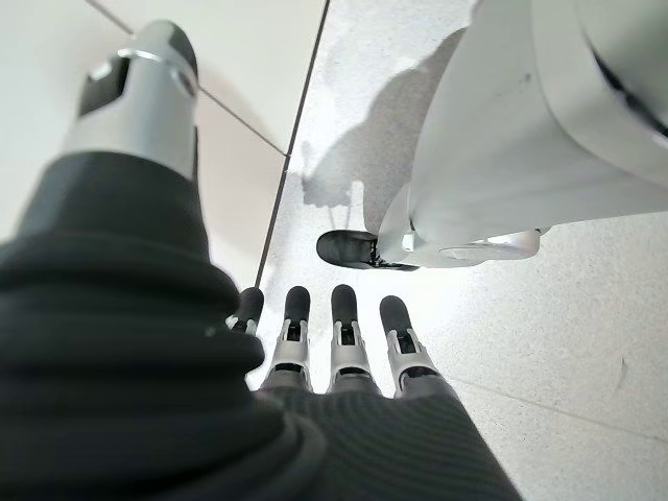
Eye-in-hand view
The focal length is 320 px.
Pixel [569, 364] — depth? Answer in a sentence. -> The range from the camera to pixel [569, 364] is 54.6 centimeters.
Please report the distance between the lens and pixel [349, 199]. Answer in a sentence. -> The range from the camera to pixel [349, 199] is 58.6 centimeters.
For this image, determine the depth of pixel [390, 112]. Answer in a sentence. -> The distance from the camera to pixel [390, 112] is 57.5 centimeters.
Tell me the distance from the viewpoint to pixel [382, 32]. Answer in a sentence. -> The camera is separated from pixel [382, 32] by 57.6 centimeters.
Is pixel [251, 89] at a shallower depth than pixel [459, 305]? Answer yes or no. -> yes
